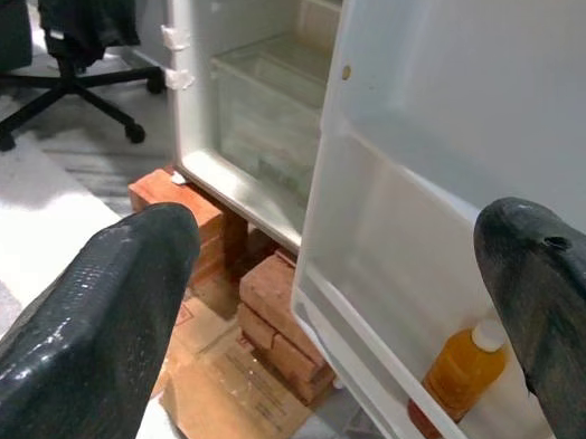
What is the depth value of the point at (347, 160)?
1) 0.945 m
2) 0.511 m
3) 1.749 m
2) 0.511 m
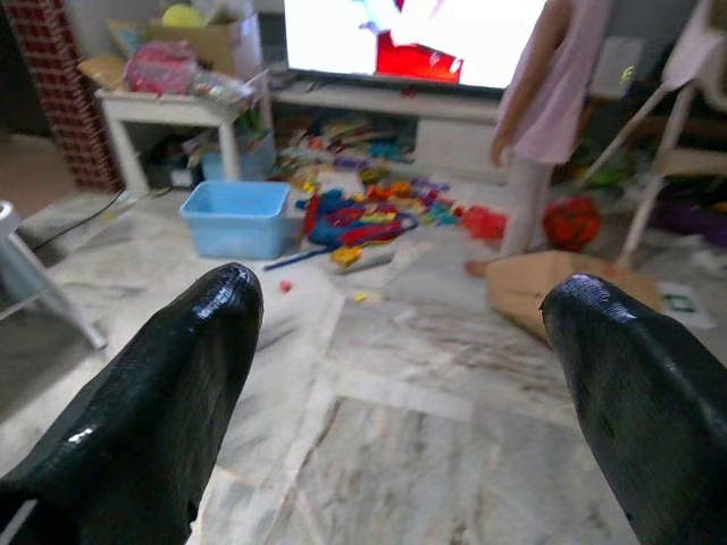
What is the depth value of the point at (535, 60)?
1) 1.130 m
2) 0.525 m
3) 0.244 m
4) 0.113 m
1) 1.130 m
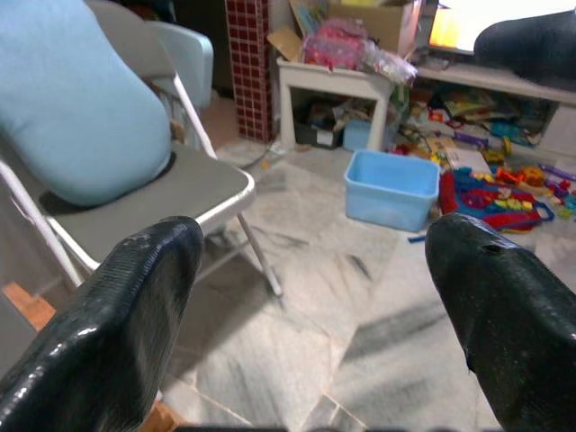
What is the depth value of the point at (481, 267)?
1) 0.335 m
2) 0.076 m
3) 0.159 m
2) 0.076 m
